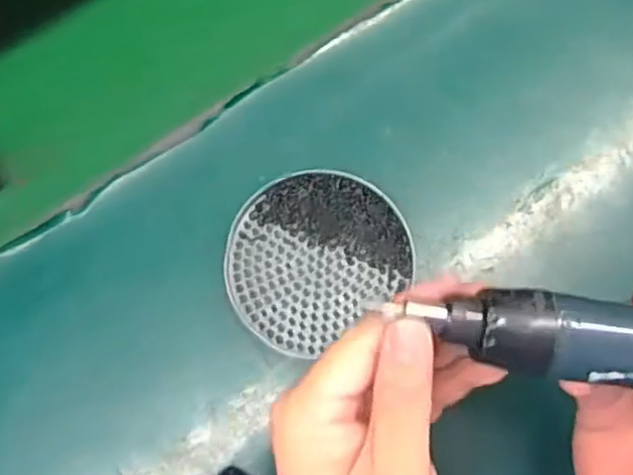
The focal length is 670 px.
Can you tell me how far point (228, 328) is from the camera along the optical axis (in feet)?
1.40

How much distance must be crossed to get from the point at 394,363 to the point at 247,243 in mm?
182

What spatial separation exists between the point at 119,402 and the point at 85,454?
0.119 ft

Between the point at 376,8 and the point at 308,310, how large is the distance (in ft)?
0.70

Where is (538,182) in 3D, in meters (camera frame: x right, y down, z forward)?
(0.145, -0.037, 0.438)

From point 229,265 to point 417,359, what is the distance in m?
0.18

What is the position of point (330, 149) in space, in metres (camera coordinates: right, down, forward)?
(0.010, -0.059, 0.439)

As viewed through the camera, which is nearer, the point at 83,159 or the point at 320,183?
the point at 320,183

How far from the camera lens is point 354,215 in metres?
0.42

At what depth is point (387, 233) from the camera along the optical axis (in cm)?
41.9

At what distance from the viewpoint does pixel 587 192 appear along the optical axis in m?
0.44

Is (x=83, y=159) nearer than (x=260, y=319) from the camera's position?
No

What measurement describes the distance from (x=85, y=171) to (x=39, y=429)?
0.18 m

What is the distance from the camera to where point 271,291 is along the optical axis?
0.42 metres

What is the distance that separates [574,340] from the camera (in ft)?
0.83

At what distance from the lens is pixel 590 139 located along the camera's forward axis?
17.43 inches

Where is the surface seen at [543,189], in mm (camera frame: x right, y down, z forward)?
(149, -32, 438)

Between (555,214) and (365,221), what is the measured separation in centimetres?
12.5

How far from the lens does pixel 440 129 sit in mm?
433

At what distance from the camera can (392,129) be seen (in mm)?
434
